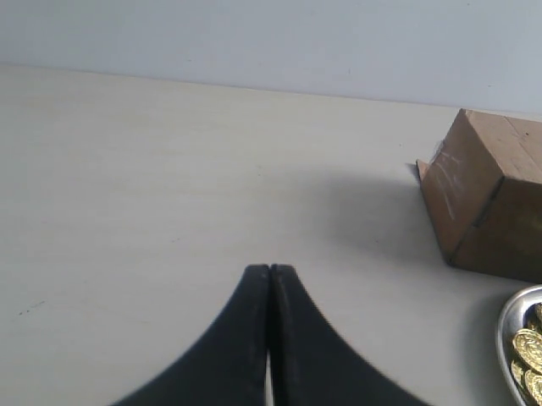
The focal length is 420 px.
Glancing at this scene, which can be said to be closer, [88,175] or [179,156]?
[88,175]

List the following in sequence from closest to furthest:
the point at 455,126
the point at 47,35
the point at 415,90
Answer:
the point at 455,126, the point at 47,35, the point at 415,90

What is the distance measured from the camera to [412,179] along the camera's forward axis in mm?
516

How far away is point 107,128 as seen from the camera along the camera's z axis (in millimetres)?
519

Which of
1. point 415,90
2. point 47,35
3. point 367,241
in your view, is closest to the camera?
point 367,241

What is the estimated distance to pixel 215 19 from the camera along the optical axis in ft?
2.016

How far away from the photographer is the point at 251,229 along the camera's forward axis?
15.77 inches

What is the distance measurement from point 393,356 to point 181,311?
161 millimetres

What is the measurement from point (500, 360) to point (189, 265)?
0.247 meters

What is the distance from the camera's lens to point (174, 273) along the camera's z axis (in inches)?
13.59

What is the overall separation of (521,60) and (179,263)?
0.652m

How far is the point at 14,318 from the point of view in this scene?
29.4 cm

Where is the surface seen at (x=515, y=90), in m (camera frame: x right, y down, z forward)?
(0.423, -0.162, 0.726)

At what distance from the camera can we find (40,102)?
0.547 meters

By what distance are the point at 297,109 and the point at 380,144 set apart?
0.453 ft

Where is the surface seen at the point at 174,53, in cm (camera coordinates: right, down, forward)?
(-14.7, -20.0, 64.3)

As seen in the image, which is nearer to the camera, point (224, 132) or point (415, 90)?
point (224, 132)

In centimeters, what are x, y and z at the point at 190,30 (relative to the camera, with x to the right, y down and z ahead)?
(-11.7, -22.9, 62.2)

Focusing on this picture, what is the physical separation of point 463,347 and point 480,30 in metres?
0.521

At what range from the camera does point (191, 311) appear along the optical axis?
0.317 meters

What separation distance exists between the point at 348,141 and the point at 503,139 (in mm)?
213

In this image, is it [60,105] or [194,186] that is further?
[60,105]

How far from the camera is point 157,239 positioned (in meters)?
0.374
